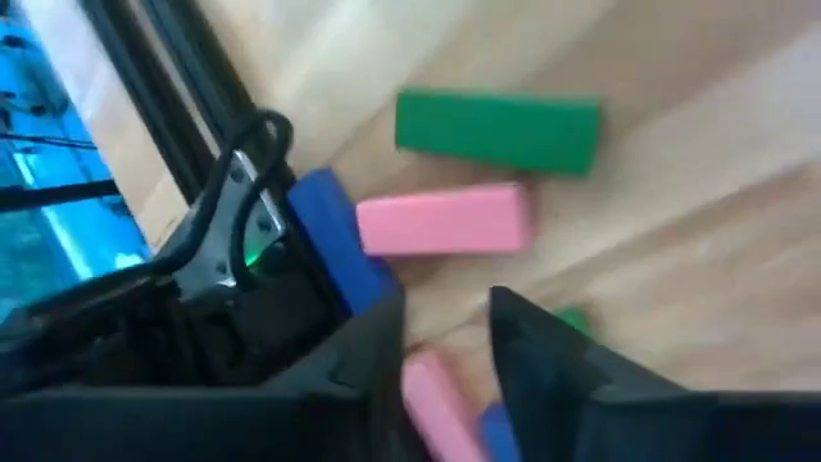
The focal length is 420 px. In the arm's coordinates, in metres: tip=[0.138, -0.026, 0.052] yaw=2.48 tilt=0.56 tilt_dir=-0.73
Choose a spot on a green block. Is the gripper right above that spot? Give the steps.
Green block: at (520, 132)
Where the gripper would land: (531, 238)
Gap right in the image ~ -0.006 m
Gap up in the image ~ 0.041 m
Image right, in the arm's axes = (cos(yaw), sin(yaw)) = (cos(2.48), sin(2.48)) = (-0.789, 0.614)
Image up, in the arm's axes = (-sin(yaw), cos(yaw)) = (-0.614, -0.789)
Move = gap right * image right + gap up * image up = -0.006 * (-0.789, 0.614) + 0.041 * (-0.614, -0.789) = (-0.020, -0.036) m
New position = tip + move = (0.138, -0.026) + (-0.020, -0.036) = (0.118, -0.062) m
Distance to move = sqrt((-0.020)**2 + (-0.036)**2) = 0.041 m
Lined up (within 0.02 m)? 0.041 >= 0.02, so no
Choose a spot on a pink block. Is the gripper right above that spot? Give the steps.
Pink block: at (468, 220)
Where the gripper would land: (531, 238)
Gap right in the image ~ -0.025 m
Gap up in the image ~ 0.005 m
Image right, in the arm's axes = (cos(yaw), sin(yaw)) = (cos(2.48), sin(2.48)) = (-0.789, 0.614)
Image up, in the arm's axes = (-sin(yaw), cos(yaw)) = (-0.614, -0.789)
Move = gap right * image right + gap up * image up = -0.025 * (-0.789, 0.614) + 0.005 * (-0.614, -0.789) = (0.017, -0.019) m
New position = tip + move = (0.138, -0.026) + (0.017, -0.019) = (0.155, -0.045) m
Distance to move = sqrt(0.017**2 + (-0.019)**2) = 0.025 m
Lined up (within 0.02 m)? 0.025 >= 0.02, so no
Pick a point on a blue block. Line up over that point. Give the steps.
Blue block: at (361, 273)
Where the gripper would land: (531, 238)
Gap right in the image ~ -0.080 m
Gap up in the image ~ -0.031 m
Image right, in the arm's axes = (cos(yaw), sin(yaw)) = (cos(2.48), sin(2.48)) = (-0.789, 0.614)
Image up, in the arm's axes = (-sin(yaw), cos(yaw)) = (-0.614, -0.789)
Move = gap right * image right + gap up * image up = -0.080 * (-0.789, 0.614) + (-0.031) * (-0.614, -0.789) = (0.082, -0.025) m
New position = tip + move = (0.138, -0.026) + (0.082, -0.025) = (0.220, -0.051) m
Distance to move = sqrt(0.082**2 + (-0.025)**2) = 0.086 m
Lined up to begin with (within 0.02 m)? 0.086 >= 0.02, so no
